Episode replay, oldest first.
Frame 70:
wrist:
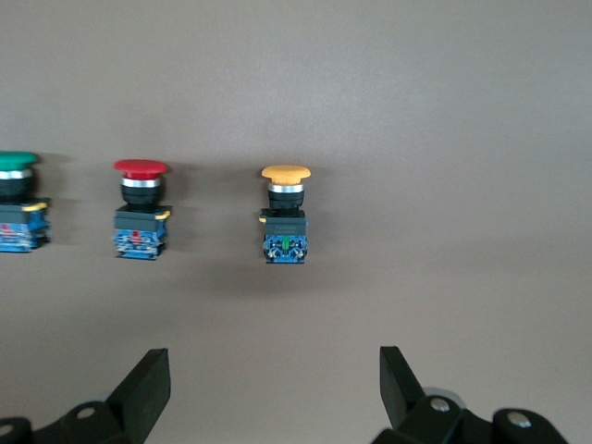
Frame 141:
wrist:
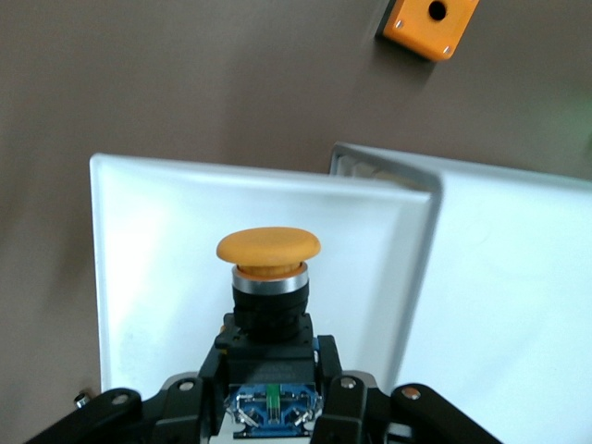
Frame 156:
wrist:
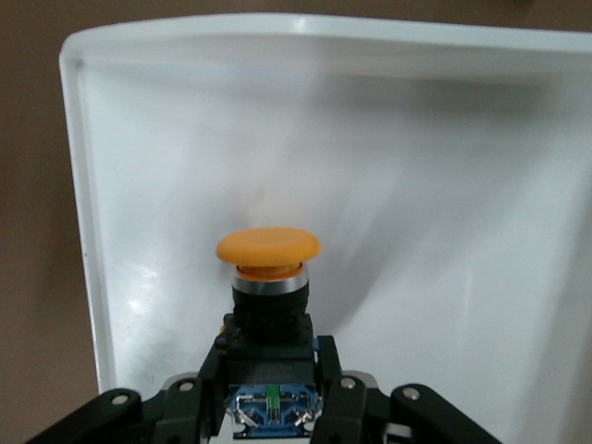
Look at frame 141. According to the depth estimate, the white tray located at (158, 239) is 25.3cm from the camera.
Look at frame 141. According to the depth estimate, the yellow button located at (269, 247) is 13.6cm from the camera.
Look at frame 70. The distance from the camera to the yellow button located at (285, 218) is 29.0cm.
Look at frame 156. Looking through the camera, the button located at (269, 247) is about 13.6cm away.
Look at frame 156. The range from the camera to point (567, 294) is 19.3cm.
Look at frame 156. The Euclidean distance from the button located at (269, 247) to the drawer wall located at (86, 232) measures 8.5cm.
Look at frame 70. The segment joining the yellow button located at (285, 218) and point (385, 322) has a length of 15.1cm.
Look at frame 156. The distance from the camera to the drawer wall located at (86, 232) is 15.7cm.
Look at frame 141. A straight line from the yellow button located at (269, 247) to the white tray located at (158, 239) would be 14.7cm long.
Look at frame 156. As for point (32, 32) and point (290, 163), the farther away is point (32, 32).
